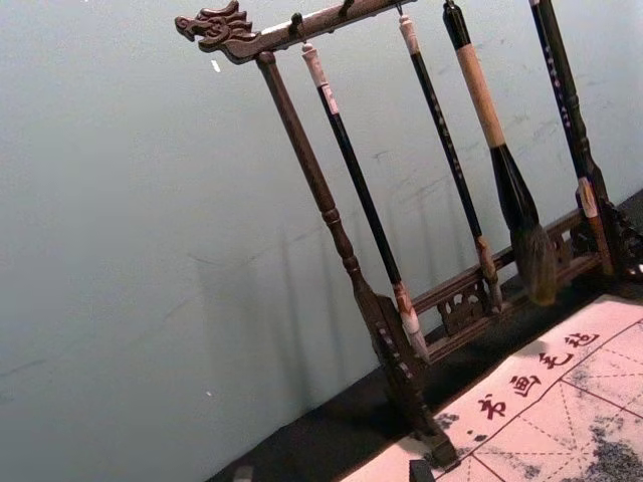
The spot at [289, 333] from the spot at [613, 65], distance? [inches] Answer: roughly 21.2 inches
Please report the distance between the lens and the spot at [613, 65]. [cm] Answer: Estimated at 51.6 centimetres.
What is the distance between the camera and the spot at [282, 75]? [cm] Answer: It's 37.8 centimetres away.
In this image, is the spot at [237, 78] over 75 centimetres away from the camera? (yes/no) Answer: No
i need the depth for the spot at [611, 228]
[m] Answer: Somewhere near 0.327 metres.
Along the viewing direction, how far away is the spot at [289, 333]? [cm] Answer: It's 40.2 centimetres away.
